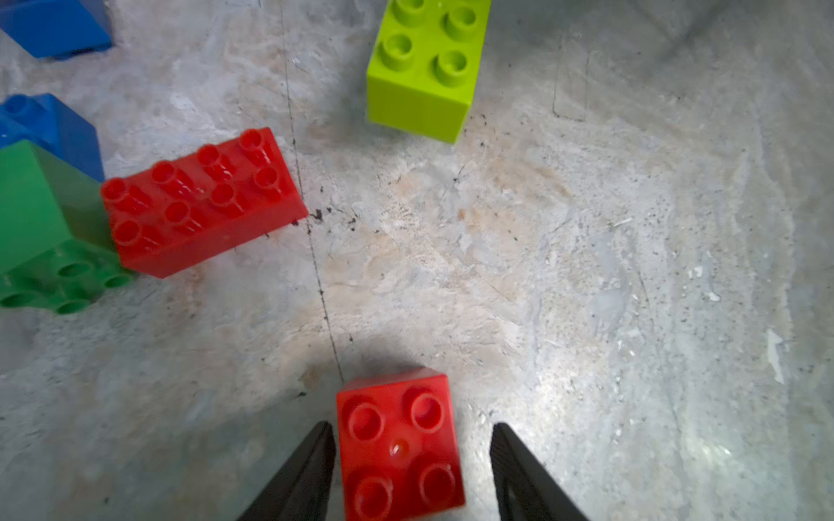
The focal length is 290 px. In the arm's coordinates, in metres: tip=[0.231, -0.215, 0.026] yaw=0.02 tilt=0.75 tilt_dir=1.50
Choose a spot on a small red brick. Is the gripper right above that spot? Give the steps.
Small red brick: pixel (400, 446)
Where the gripper would land: (412, 431)
Offset right in the image ~ -0.005 m
Offset up in the image ~ 0.000 m
Image right, in the arm's axes = (cos(yaw), sin(yaw)) = (cos(0.02), sin(0.02)) = (1.000, 0.020)
Image up, in the arm's axes = (-sin(yaw), cos(yaw)) = (-0.020, 1.000)
Move = offset right * image right + offset up * image up = -0.005 * (1.000, 0.020) + 0.000 * (-0.020, 1.000) = (-0.005, 0.000) m
New position = tip + move = (0.231, -0.215) + (-0.005, 0.000) = (0.226, -0.215) m
Distance to move = sqrt((-0.005)**2 + 0.000**2) = 0.005 m
Lined up (within 0.02 m)? 0.005 < 0.02, so yes
